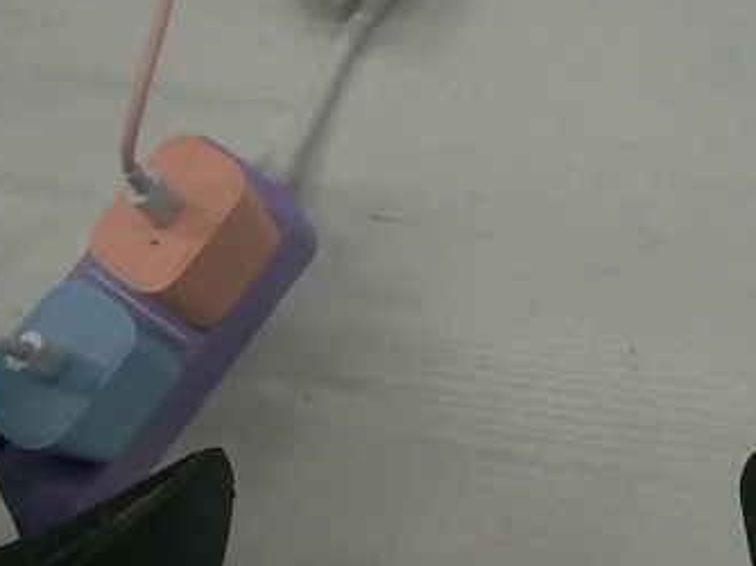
In the image, the sideways direction toward the purple socket strip for the gripper is left.
The answer for where the plug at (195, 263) is vertically in the image relative to the purple socket strip is up.
On the horizontal axis of the image, the gripper is positioned relative to the plug on the right.
